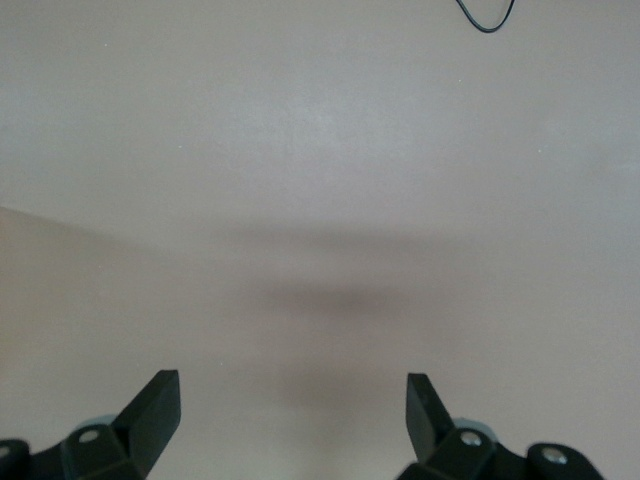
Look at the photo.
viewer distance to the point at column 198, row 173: 0.550 m
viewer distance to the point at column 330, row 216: 0.564 m
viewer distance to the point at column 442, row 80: 0.534 m
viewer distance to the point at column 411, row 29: 0.525 m
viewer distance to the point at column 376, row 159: 0.549 m
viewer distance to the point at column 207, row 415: 0.611 m
